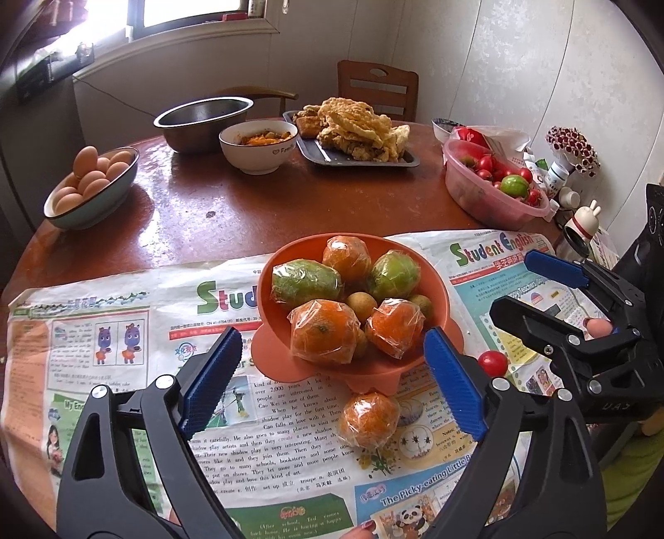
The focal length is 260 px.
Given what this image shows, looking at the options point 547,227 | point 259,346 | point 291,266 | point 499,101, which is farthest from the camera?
point 499,101

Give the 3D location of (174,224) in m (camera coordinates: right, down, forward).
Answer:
(-0.185, -0.049, 0.258)

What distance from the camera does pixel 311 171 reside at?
363mm

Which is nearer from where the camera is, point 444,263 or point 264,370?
point 264,370

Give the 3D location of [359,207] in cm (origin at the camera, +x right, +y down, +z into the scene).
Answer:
(3.5, -7.3, 31.6)

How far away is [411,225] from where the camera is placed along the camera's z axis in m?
0.307

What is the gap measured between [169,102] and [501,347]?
124.8 cm

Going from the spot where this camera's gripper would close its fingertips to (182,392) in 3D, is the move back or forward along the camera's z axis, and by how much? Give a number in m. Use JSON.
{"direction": "back", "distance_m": 0.067}

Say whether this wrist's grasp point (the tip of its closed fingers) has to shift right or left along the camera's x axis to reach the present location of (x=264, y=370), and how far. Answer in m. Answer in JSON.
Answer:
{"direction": "left", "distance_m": 0.042}

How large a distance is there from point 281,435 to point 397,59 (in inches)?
58.77

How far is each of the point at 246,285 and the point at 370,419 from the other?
0.147 m

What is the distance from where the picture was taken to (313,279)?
0.179 m

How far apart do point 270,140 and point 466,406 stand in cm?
38.4

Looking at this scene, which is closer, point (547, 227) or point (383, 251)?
point (383, 251)

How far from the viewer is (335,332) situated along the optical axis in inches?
5.80

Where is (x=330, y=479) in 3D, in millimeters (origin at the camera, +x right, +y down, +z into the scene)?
(-1, 140, 124)

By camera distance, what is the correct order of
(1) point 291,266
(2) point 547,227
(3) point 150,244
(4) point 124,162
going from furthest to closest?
(2) point 547,227
(4) point 124,162
(3) point 150,244
(1) point 291,266

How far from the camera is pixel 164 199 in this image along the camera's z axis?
288 mm

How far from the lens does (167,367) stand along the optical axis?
0.509 feet

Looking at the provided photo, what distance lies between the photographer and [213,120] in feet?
1.021

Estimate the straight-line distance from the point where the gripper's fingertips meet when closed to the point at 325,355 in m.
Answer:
0.025

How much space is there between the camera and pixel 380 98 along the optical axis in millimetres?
946

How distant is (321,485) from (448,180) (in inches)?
16.43

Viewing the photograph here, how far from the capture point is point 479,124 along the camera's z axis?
30.07 inches

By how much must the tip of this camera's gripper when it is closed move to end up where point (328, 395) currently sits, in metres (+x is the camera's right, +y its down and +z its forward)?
(-0.002, 0.057, 0.035)

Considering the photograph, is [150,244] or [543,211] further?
[543,211]

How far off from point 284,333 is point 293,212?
0.534 feet
